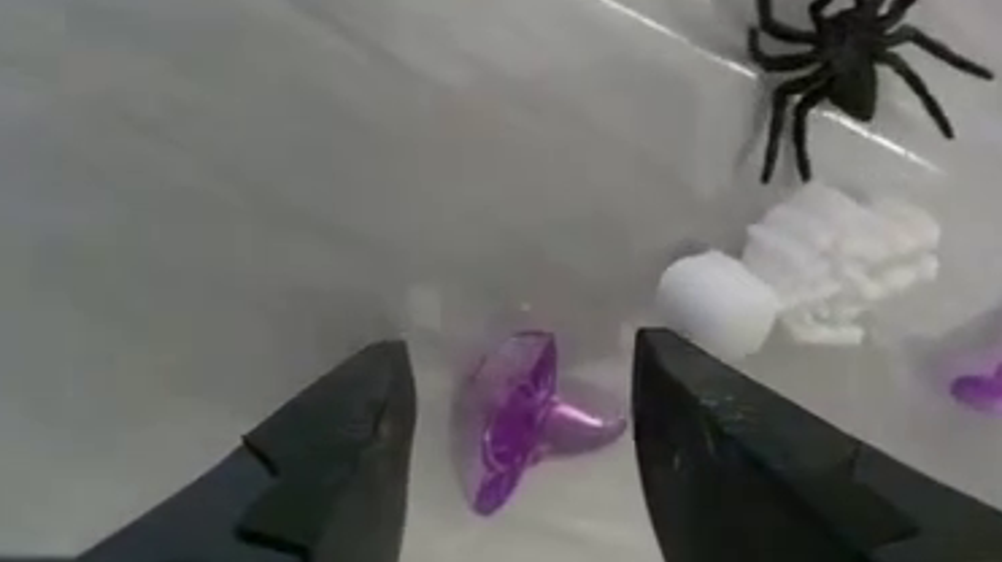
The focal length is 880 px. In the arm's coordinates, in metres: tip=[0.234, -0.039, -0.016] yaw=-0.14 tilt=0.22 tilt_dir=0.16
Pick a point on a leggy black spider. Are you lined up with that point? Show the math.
Leggy black spider: pixel (854, 36)
Spot straight below the gripper: (541, 380)
Gap right in the image ~ 0.033 m
Gap up in the image ~ 0.042 m
Image right, in the arm's axes = (cos(yaw), sin(yaw)) = (cos(-0.14), sin(-0.14)) = (0.990, -0.140)
Image up, in the arm's axes = (-sin(yaw), cos(yaw)) = (0.140, 0.990)
Move = gap right * image right + gap up * image up = 0.033 * (0.990, -0.140) + 0.042 * (0.140, 0.990) = (0.039, 0.037) m
Goal = tip + move = (0.234, -0.039) + (0.039, 0.037) = (0.273, -0.002) m
Distance to move = sqrt(0.039**2 + 0.037**2) = 0.054 m
Lined up (within 0.02 m)? 0.054 >= 0.02, so no
